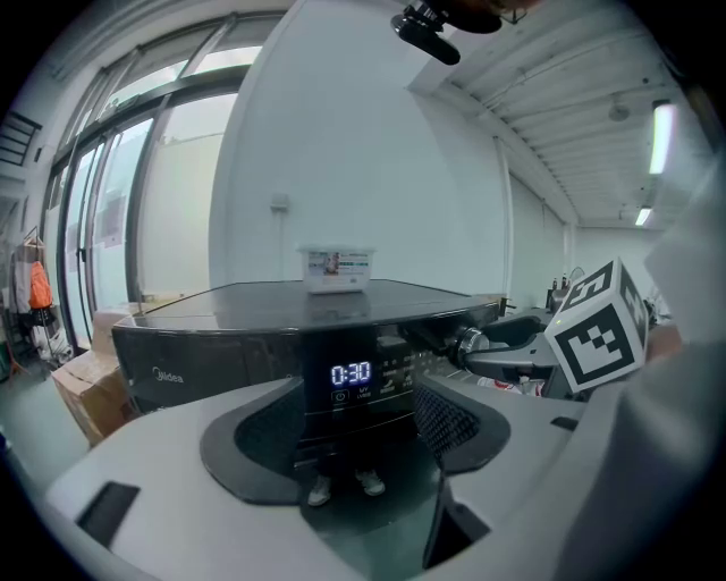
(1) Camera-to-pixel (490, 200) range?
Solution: Approx. 127.3 centimeters.
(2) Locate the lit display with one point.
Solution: (352, 373)
